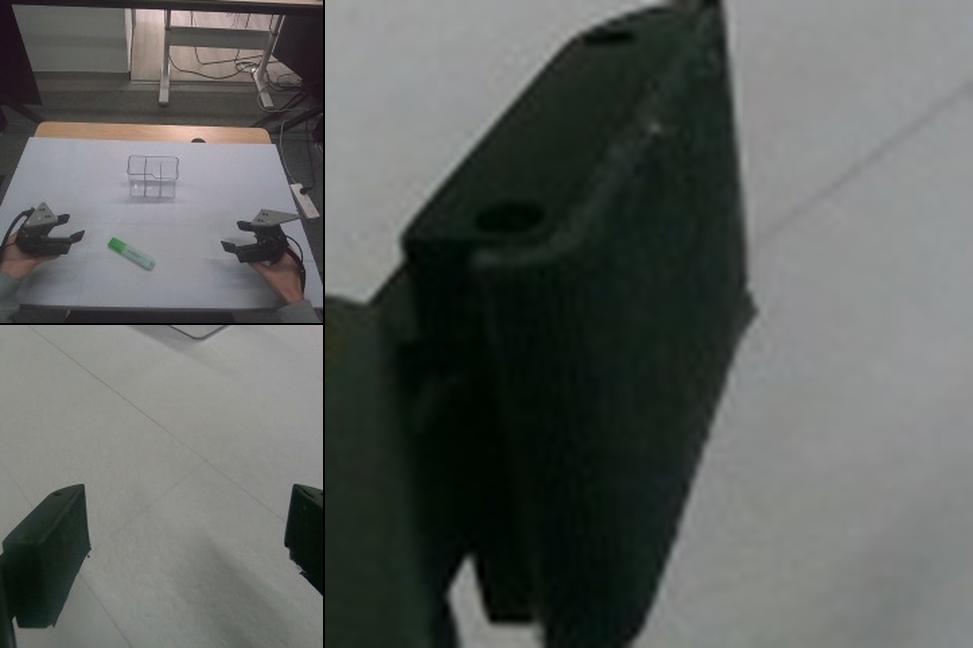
### What's the distance from my viewpoint to the surface at column 523, row 267? In meters, please.
Around 0.079 metres

### Range to the surface at column 806, row 286? In meters, please.
Around 0.160 metres

### For the surface at column 793, row 481 and the surface at column 510, row 311, which is farther from the camera?
The surface at column 793, row 481

### Which is closer: the surface at column 327, row 531, the surface at column 523, row 53?
The surface at column 327, row 531

### Tell me the distance between the camera and the surface at column 737, row 638. In meters, please.
Around 0.144 metres

